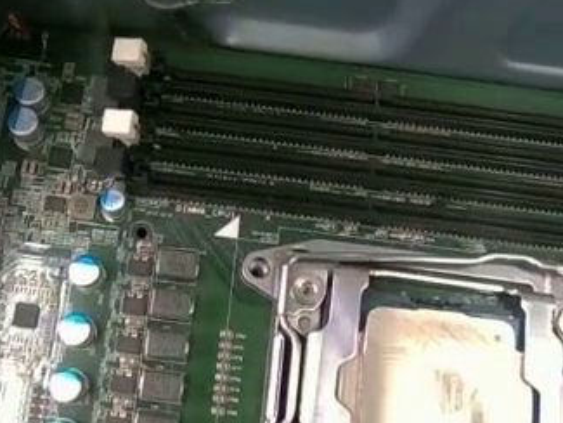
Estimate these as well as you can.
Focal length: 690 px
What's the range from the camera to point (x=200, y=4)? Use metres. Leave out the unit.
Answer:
0.19
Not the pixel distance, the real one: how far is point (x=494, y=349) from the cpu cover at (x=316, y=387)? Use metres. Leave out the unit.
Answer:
0.05
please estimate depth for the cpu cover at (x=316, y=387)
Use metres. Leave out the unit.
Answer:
0.17
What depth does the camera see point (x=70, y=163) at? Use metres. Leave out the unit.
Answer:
0.18
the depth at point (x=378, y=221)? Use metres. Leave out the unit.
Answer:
0.19
